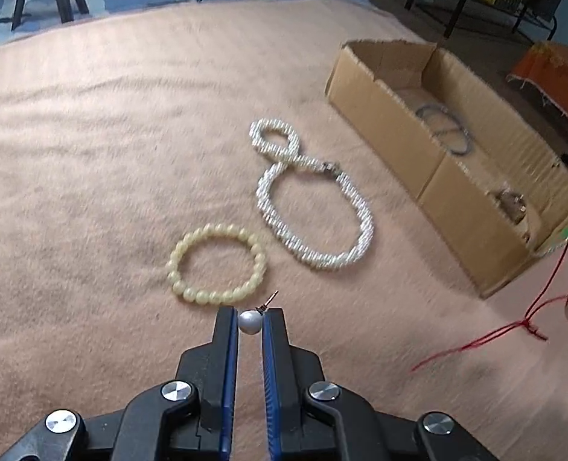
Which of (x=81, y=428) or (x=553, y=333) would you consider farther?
(x=553, y=333)

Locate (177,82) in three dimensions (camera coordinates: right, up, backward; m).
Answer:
(-0.101, 0.144, -0.331)

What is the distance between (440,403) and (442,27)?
206.2 centimetres

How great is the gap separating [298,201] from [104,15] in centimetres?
41.8

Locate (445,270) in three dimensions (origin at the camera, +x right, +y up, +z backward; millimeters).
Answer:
(126, -31, -270)

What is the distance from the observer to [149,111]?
0.30m

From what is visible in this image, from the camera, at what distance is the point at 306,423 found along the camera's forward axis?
7.6 cm

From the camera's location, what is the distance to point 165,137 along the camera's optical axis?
28.5cm

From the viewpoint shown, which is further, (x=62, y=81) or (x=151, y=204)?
(x=62, y=81)

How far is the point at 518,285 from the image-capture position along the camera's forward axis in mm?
281

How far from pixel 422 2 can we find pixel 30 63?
7.553 feet

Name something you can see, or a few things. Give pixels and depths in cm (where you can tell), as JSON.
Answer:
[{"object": "white pearl necklace", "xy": [309, 200]}, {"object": "yellow bead bracelet", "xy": [217, 266]}, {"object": "tan blanket", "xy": [5, 236], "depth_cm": 20.2}, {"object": "cardboard box", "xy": [497, 260], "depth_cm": 24.1}, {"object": "small pearl earring", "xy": [250, 321], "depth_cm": 12.2}]

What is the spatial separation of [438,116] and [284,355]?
0.38 meters

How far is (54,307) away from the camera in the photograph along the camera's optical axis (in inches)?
7.37

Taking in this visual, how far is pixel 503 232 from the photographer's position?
0.23 m

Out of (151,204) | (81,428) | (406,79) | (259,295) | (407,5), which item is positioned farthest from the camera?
(407,5)

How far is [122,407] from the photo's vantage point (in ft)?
0.55

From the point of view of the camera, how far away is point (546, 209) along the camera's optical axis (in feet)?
1.08
